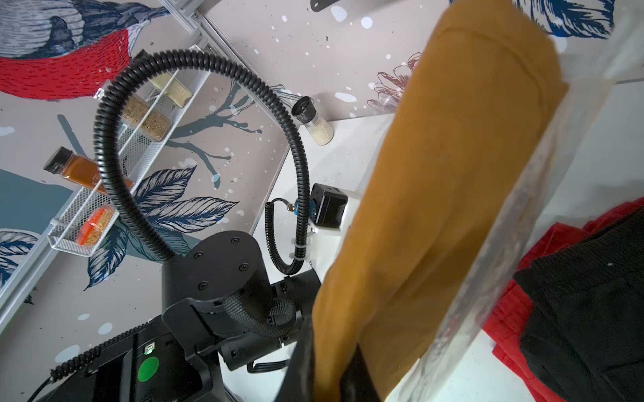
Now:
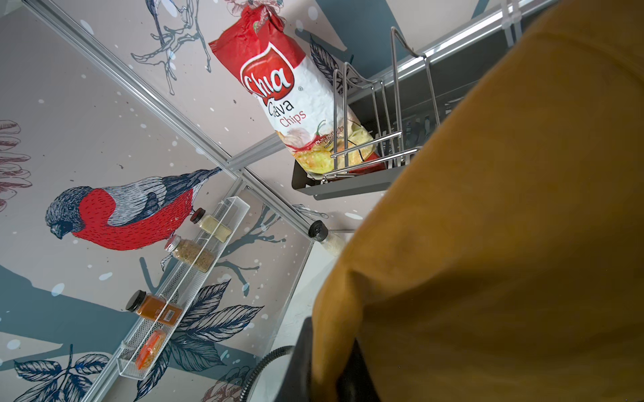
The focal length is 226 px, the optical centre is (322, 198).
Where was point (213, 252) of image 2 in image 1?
[168, 117]
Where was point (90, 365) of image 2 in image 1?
[10, 244]
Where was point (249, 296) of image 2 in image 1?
[221, 188]
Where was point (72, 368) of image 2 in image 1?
out of view
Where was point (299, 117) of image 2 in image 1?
out of view
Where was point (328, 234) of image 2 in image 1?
[315, 116]
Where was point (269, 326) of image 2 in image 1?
[246, 224]
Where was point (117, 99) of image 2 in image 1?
out of view
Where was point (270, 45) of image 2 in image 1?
out of view
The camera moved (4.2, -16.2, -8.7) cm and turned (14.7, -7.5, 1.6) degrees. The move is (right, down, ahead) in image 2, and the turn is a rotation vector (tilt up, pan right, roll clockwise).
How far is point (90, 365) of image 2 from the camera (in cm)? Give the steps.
Same point in image 1: (10, 244)
Lens distortion: small, but non-square pixels can throw off triangulation
Depth ≈ 52.3 cm
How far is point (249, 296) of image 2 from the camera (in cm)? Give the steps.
Same point in image 1: (221, 188)
Lens distortion: small, but non-square pixels can throw off triangulation
Depth ≈ 79.9 cm
